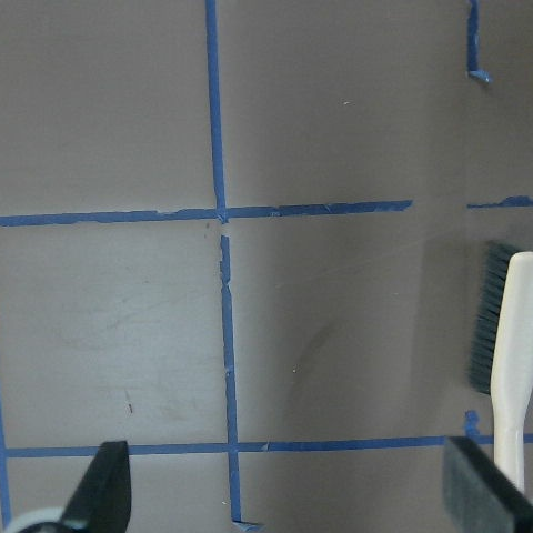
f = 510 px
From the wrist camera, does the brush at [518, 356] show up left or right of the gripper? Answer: right
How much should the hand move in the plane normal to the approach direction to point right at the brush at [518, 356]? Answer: 232 mm to the right, then 56 mm down
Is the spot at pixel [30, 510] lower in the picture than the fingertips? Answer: yes
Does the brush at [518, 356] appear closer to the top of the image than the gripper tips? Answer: yes
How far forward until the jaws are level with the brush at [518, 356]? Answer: roughly 299 mm
